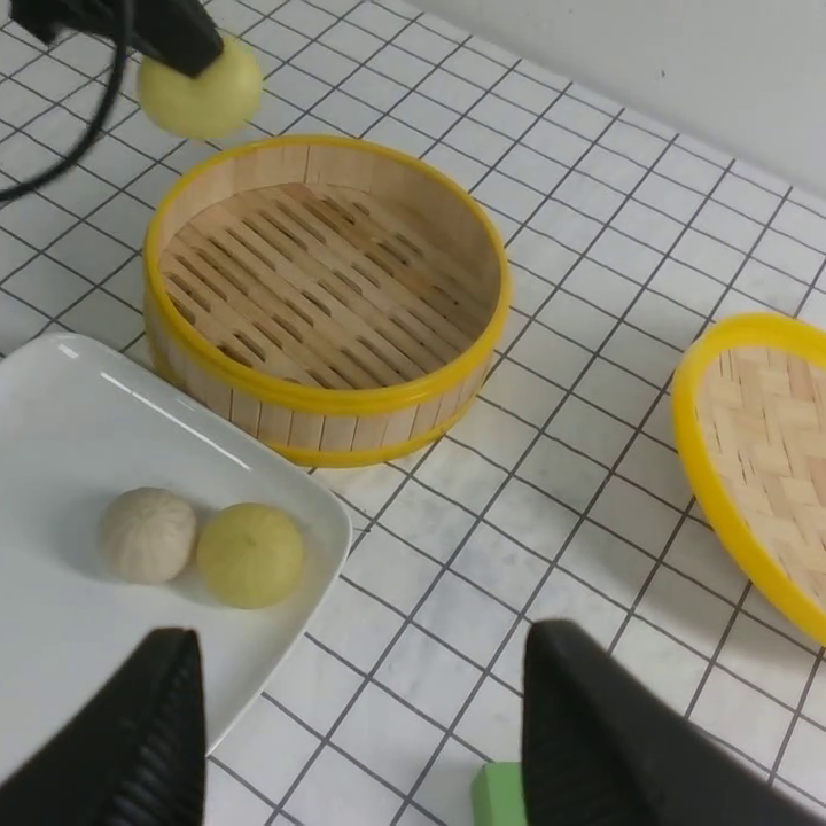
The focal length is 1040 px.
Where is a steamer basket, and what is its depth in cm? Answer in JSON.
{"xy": [329, 285], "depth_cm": 66.2}
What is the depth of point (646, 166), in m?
0.81
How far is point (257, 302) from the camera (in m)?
0.65
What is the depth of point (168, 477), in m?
0.59
